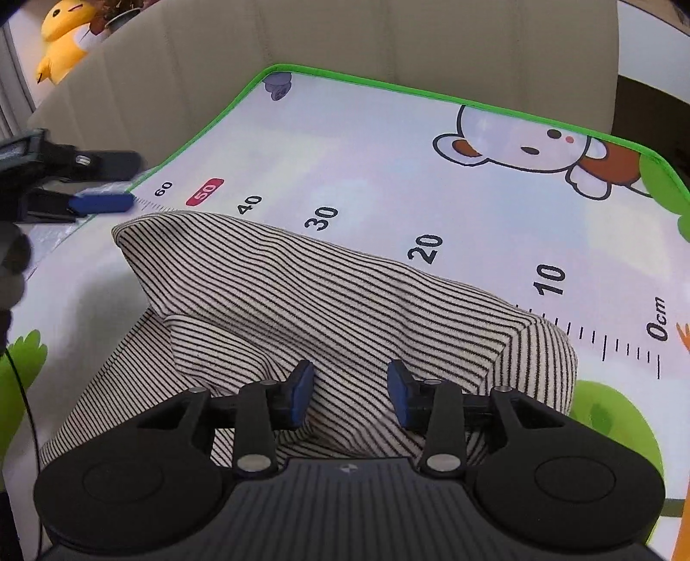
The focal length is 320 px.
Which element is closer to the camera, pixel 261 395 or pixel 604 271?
pixel 261 395

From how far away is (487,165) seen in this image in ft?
0.965

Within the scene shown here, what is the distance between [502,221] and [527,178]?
8.1 cm

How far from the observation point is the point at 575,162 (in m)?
0.263

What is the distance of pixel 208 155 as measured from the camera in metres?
0.427

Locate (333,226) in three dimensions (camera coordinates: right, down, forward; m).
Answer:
(-0.011, -0.057, 0.273)

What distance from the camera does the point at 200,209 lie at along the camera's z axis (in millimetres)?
344

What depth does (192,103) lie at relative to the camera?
45.0 cm

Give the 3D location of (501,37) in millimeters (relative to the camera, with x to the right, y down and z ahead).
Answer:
(198, -327, 285)

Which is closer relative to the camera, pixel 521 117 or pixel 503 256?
pixel 503 256

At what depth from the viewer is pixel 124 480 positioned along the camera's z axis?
0.149 feet

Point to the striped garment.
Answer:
(327, 297)

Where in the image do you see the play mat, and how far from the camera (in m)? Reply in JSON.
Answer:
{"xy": [388, 143], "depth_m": 0.347}

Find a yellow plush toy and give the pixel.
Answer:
[64, 39]

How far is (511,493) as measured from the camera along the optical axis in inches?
1.84

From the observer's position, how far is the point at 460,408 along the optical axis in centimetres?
7.9

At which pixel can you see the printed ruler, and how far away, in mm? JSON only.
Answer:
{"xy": [604, 340], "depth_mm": 153}

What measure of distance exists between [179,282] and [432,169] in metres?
0.256

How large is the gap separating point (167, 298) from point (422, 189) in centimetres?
23.1

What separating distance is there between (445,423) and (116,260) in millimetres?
386

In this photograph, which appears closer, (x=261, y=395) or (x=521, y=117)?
(x=261, y=395)
